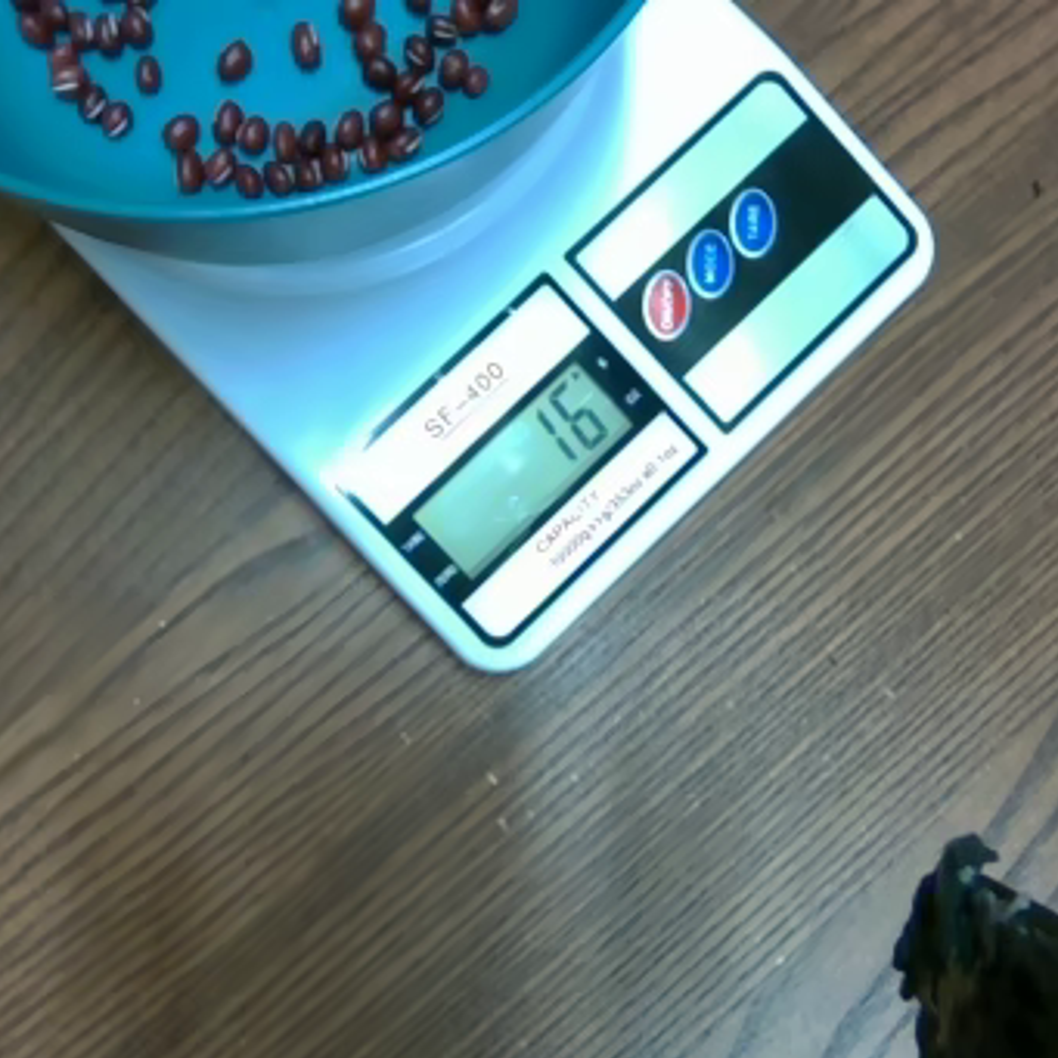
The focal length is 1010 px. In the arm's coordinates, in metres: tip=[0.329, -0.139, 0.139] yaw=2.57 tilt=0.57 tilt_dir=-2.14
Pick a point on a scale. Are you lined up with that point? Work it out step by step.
Scale: pixel (510, 376)
Where the gripper would land: (446, 773)
Offset right in the picture ≈ 0.013 m
Offset up in the picture ≈ 0.090 m
Picture right, in the arm's axes = (cos(yaw), sin(yaw)) = (cos(2.57), sin(2.57)) = (-0.841, 0.541)
Picture up, in the arm's axes = (-sin(yaw), cos(yaw)) = (-0.541, -0.841)
Move = offset right * picture right + offset up * picture up = 0.013 * (-0.841, 0.541) + 0.090 * (-0.541, -0.841) = (-0.060, -0.069) m
Target = tip + move = (0.329, -0.139) + (-0.060, -0.069) = (0.269, -0.208) m
Distance to move = sqrt((-0.060)^2 + (-0.069)^2) = 0.091 m
Lined up (within 0.02 m)? 0.091 >= 0.02, so no
